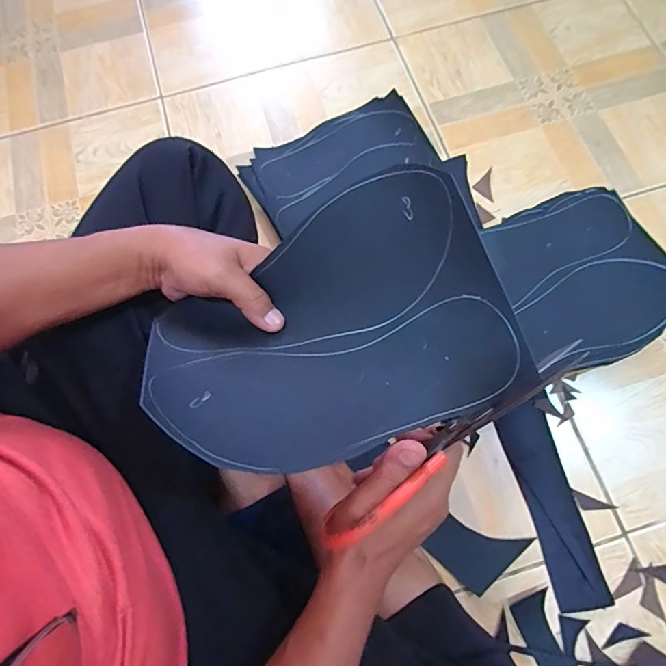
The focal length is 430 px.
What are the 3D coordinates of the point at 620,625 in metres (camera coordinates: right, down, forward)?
(0.306, 0.311, 0.460)

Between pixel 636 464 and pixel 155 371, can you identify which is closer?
pixel 155 371

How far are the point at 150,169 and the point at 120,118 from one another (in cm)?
39.1

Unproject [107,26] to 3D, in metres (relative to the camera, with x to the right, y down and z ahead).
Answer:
(-0.390, -0.531, 0.750)

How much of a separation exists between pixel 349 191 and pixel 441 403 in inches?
6.33

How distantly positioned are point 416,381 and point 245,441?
0.398ft

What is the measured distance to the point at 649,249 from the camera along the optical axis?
500mm

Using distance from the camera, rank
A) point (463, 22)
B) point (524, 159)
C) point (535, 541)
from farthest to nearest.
point (463, 22) → point (524, 159) → point (535, 541)

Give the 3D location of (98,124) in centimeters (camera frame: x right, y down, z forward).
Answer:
(-37.7, -33.5, 69.6)

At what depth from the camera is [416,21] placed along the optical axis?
2.409ft

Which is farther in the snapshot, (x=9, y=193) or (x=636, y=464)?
(x=9, y=193)

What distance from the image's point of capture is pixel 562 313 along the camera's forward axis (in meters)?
0.501

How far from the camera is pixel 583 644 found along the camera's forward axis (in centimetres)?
45.7

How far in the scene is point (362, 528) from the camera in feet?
0.884

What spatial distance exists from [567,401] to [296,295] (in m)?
0.397

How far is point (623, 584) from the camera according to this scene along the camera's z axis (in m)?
0.473

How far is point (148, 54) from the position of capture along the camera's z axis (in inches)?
28.94

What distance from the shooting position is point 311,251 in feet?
1.064

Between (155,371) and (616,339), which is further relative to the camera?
(616,339)

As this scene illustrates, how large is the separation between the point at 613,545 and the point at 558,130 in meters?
0.575

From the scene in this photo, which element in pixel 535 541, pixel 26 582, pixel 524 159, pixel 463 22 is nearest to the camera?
pixel 26 582

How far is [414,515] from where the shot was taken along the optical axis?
29.3 cm

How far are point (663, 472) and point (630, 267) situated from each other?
24.3 cm
